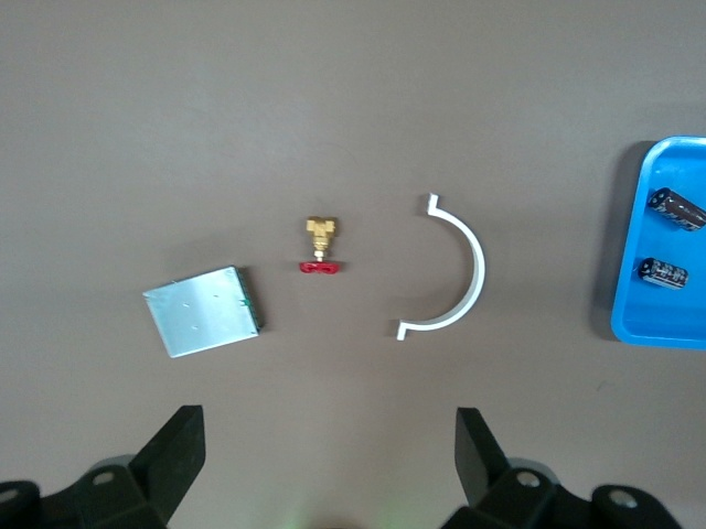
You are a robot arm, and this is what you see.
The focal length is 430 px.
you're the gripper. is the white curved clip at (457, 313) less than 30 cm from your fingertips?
No.
